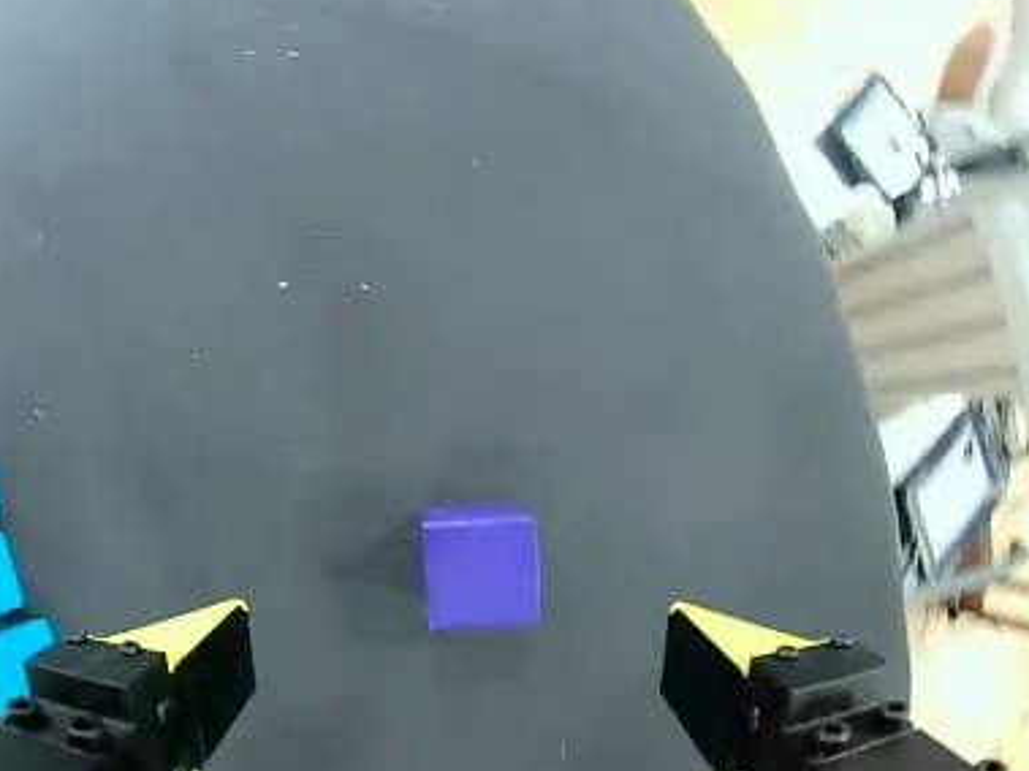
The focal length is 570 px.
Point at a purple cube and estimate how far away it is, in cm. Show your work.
Pixel: (484, 568)
Edges: (422, 568), (541, 568)
Size in pixels = 541 - 422 = 119 px
Real size ~ 3.1 cm
Distance from the camera = focal length * real size / size in pixels = 570 * 3.1 / 119 = 14.8 cm
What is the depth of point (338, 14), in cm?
18.3
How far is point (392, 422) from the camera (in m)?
0.17
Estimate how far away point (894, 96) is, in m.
0.66
